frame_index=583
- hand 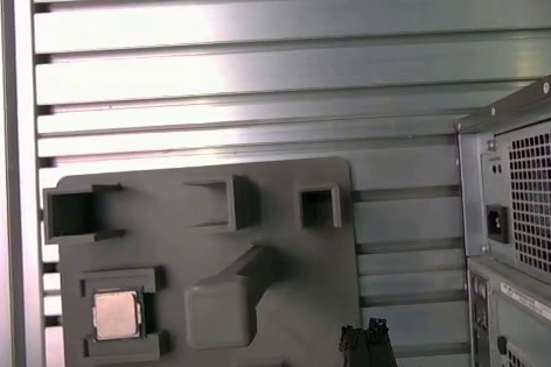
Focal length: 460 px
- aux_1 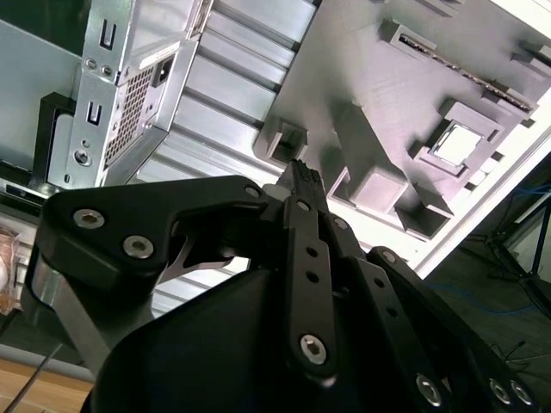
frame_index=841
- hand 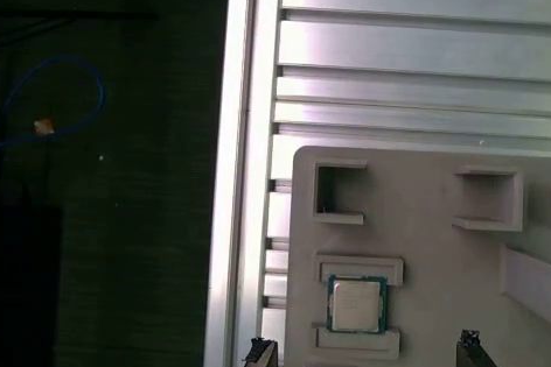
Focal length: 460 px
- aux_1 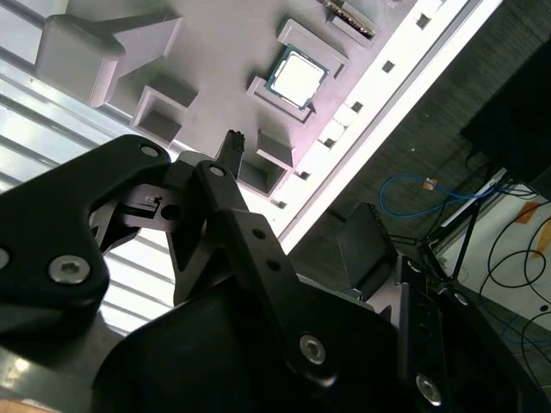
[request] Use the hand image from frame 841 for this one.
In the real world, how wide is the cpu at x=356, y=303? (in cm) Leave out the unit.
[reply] 3.8
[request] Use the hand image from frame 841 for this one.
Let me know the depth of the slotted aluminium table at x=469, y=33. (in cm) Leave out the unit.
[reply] 32.2
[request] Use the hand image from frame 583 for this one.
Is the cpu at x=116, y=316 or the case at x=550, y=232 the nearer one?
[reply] case
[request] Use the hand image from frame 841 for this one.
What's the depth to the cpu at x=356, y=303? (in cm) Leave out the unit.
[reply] 29.7
